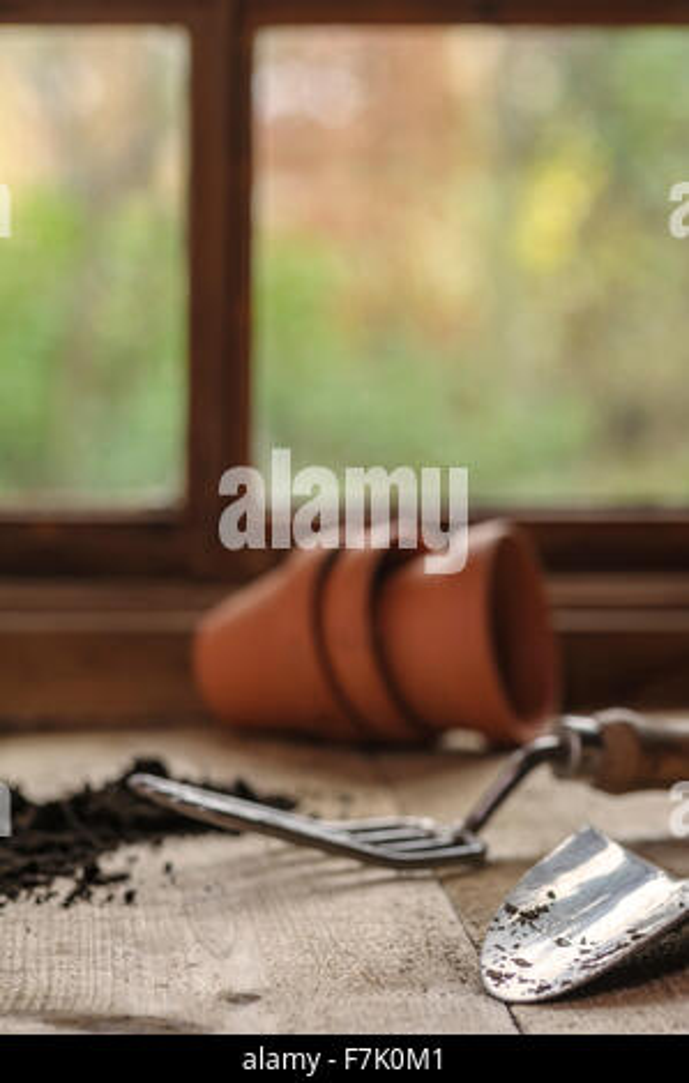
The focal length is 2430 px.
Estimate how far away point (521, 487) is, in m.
1.34
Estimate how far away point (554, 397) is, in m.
1.44
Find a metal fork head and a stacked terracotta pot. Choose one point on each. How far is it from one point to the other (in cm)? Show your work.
Metal fork head: at (319, 835), depth ≈ 85.9 cm
Stacked terracotta pot: at (388, 644), depth ≈ 108.2 cm
Difference across the image ≈ 6.5 cm
Depth difference = 108.2 - 85.9 = 22.3 cm
Straight-line distance = sqrt(difference across the image^2 + depth difference^2) = sqrt(6.5^2 + 22.3^2) = 23.2 cm
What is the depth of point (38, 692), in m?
1.22
